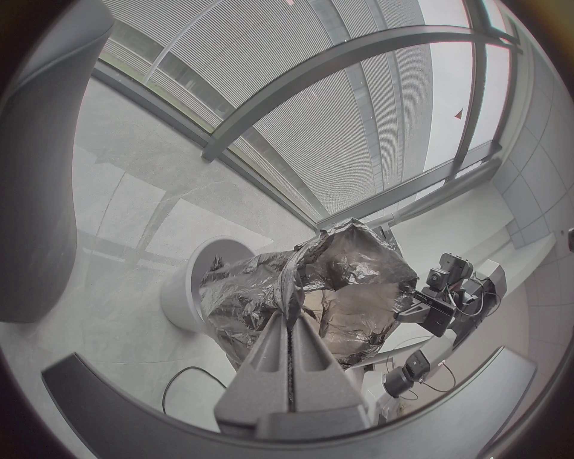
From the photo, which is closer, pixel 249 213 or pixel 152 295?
pixel 152 295

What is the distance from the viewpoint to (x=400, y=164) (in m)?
1.16

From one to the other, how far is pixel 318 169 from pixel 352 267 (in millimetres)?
1137

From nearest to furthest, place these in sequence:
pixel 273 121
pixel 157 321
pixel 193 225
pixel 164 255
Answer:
pixel 157 321, pixel 164 255, pixel 193 225, pixel 273 121

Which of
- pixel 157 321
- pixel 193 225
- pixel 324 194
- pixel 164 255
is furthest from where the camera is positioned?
pixel 324 194

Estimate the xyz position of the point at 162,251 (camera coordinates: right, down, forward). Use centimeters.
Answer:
(-37.6, 6.4, 38.8)

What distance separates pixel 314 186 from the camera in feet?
4.19

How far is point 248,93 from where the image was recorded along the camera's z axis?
585mm

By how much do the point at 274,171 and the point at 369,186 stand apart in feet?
3.17

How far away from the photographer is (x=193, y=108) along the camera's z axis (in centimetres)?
57.5

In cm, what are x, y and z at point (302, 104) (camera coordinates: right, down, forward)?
(8.3, -65.1, 66.5)

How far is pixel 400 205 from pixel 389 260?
2076 millimetres

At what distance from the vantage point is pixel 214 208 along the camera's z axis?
0.65 metres

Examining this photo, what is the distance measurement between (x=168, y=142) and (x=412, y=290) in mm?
900

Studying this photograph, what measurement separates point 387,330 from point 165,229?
0.60 meters

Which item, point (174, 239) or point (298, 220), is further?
point (298, 220)

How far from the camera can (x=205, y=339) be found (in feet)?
1.25

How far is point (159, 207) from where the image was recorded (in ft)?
1.39

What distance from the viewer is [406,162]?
1.14 meters

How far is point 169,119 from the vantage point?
1.719 ft

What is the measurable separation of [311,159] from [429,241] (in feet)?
5.71

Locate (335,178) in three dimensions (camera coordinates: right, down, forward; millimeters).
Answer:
(415, -432, 1239)
